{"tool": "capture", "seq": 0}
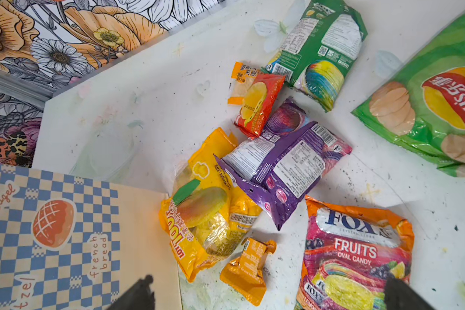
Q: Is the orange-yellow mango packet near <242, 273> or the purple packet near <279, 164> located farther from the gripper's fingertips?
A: orange-yellow mango packet
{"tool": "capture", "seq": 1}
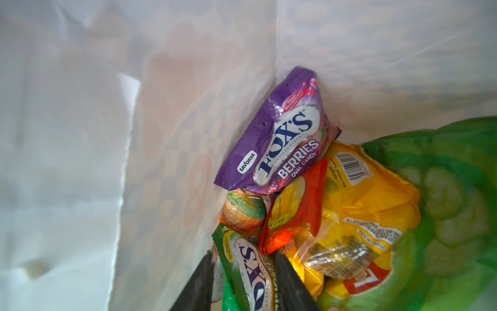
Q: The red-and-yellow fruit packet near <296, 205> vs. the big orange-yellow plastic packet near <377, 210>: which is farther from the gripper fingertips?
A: big orange-yellow plastic packet
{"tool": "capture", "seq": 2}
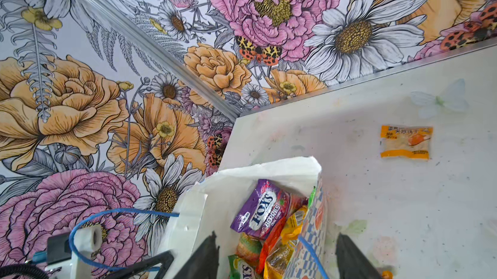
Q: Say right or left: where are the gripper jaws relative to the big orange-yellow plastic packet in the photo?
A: left
